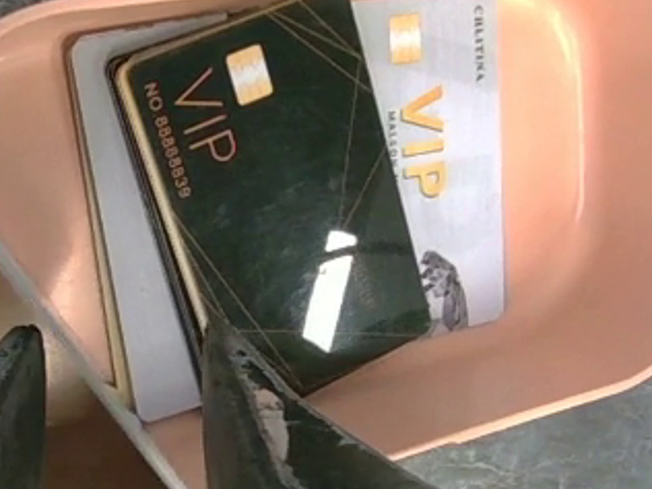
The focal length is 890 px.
[request] depth check: point [207, 3] vs point [413, 265], which is farther
[reply] Ranking point [207, 3] and point [413, 265] by depth, the farther comes out as point [413, 265].
[request] Which is farther out, point [219, 355] or point [487, 81]?
[reply] Seen from the camera, of point [219, 355] and point [487, 81] the further one is point [487, 81].
[request] Which is nearer to the camera, would you say: point [357, 124] or point [490, 446]?
[reply] Of point [357, 124] and point [490, 446], the one in front from the camera's view is point [357, 124].
